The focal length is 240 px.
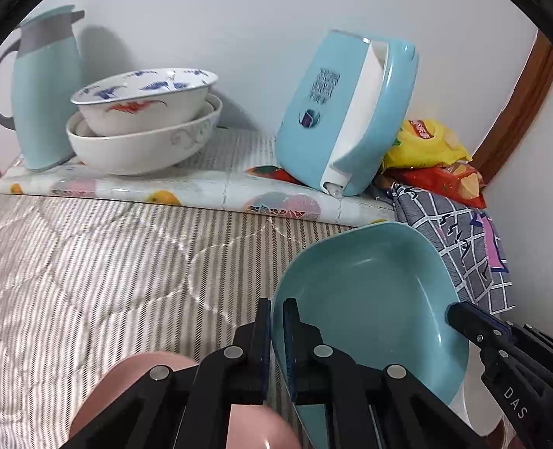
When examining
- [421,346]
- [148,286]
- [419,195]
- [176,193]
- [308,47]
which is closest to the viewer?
[421,346]

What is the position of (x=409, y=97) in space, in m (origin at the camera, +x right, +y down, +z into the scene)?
(0.111, -0.110, 0.157)

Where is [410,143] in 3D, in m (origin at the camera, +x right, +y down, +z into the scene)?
(0.206, -0.130, 0.310)

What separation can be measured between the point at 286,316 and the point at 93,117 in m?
0.24

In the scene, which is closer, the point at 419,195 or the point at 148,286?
the point at 148,286

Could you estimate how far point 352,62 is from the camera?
7.48 inches

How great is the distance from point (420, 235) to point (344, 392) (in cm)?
13.2

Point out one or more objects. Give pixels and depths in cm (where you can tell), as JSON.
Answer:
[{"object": "light-blue thermos jug", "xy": [43, 89]}, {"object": "square light-blue plate", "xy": [372, 309], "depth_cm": 14.5}, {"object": "pink plate", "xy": [143, 371]}, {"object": "fruit-print mat", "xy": [201, 189], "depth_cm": 22.6}]

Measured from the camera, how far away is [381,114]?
16.5cm

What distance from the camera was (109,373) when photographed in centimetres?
9.9

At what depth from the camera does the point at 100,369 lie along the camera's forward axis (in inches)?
4.69

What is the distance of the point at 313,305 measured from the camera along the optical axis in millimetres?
133

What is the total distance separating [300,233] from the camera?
25.4 cm

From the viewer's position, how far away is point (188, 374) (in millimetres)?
65

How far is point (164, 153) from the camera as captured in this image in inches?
7.99

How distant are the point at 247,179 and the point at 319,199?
0.265 ft

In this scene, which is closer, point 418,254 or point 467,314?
point 467,314

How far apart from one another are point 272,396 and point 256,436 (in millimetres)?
41
